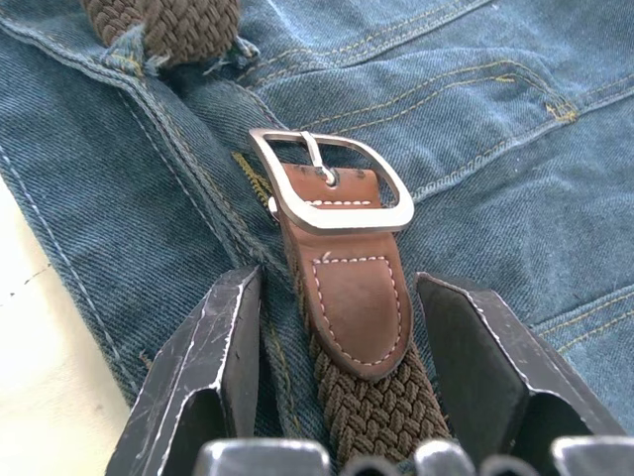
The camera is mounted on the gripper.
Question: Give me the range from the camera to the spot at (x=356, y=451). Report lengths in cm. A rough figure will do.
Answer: About 8 cm

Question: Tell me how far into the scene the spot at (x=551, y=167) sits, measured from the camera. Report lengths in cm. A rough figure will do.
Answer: About 16 cm

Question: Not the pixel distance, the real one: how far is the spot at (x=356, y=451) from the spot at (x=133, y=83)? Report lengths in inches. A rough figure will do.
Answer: About 4 in

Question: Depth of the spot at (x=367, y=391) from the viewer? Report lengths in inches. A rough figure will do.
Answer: About 3 in

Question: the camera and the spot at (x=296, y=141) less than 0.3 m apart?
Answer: Yes

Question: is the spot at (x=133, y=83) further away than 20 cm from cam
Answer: No

